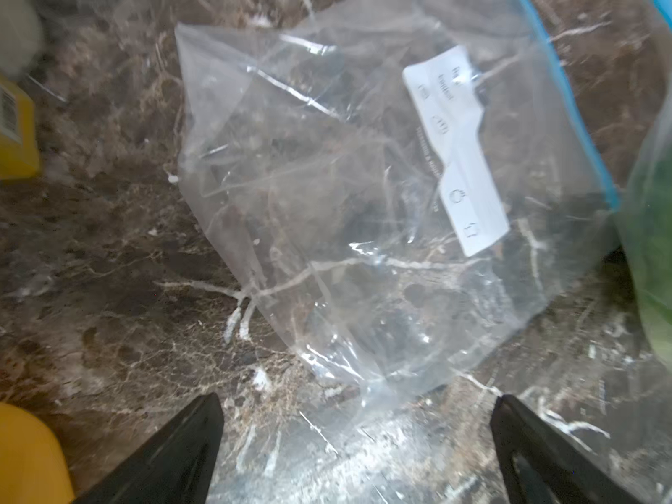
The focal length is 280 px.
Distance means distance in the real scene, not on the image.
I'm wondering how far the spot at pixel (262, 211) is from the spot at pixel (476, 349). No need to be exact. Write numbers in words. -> eighteen centimetres
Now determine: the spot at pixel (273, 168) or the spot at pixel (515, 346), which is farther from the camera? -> the spot at pixel (515, 346)
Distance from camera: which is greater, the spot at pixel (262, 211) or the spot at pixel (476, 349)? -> the spot at pixel (476, 349)
